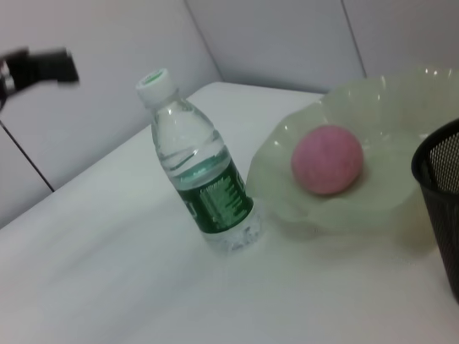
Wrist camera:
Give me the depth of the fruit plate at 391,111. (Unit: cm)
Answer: 51.2 centimetres.
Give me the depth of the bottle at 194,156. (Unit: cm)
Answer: 43.5 centimetres.
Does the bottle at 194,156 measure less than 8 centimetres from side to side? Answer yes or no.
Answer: Yes
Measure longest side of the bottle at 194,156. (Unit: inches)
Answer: 7.1 inches, roughly.
